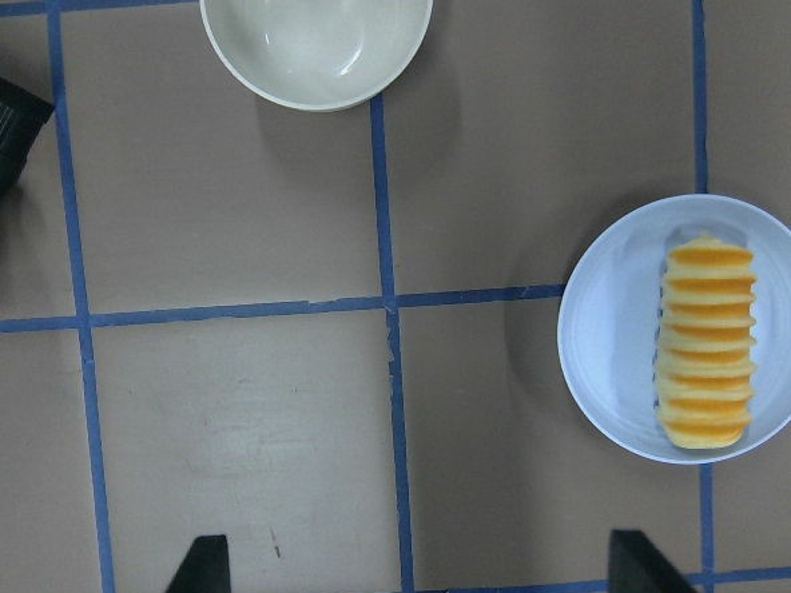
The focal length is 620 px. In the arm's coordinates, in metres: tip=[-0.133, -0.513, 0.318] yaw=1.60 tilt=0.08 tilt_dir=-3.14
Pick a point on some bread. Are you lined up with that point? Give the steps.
Bread: pixel (707, 343)
Spot straight below the gripper: (385, 382)
Gap right in the image ≈ 0.226 m
Gap up in the image ≈ 0.029 m
Image right, in the arm's axes = (cos(yaw), sin(yaw)) = (cos(1.60), sin(1.60)) = (-0.029, 1.000)
Image up, in the arm's axes = (-sin(yaw), cos(yaw)) = (-1.000, -0.029)
Move = gap right × image right + gap up × image up = 0.226 × (-0.029, 1.000) + 0.029 × (-1.000, -0.029) = (-0.036, 0.225) m
Goal = tip + move = (-0.133, -0.513) + (-0.036, 0.225) = (-0.169, -0.288) m
Distance to move = √((-0.036)² + 0.225²) = 0.228 m
Lined up (within 0.02 m)? 0.228 ≥ 0.02, so no
